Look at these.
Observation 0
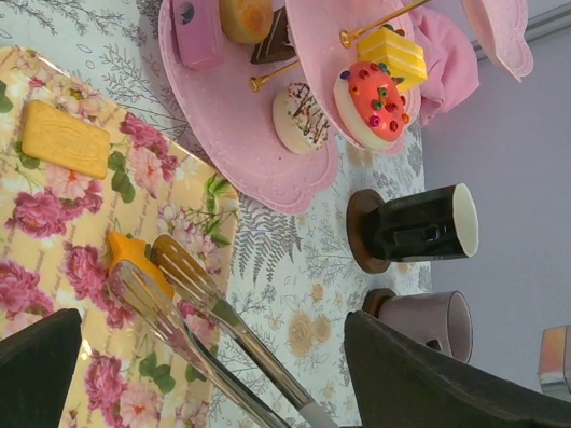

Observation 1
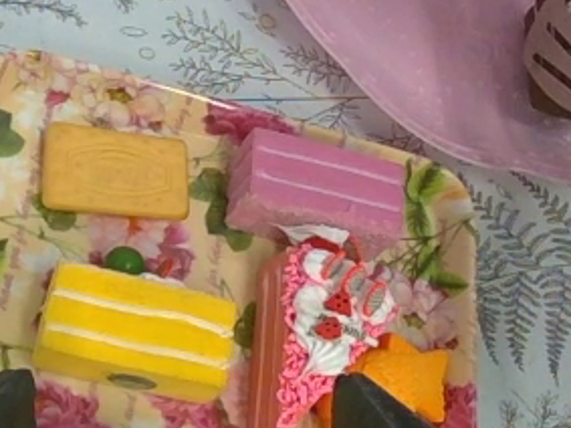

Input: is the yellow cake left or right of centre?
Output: left
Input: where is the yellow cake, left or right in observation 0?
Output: right
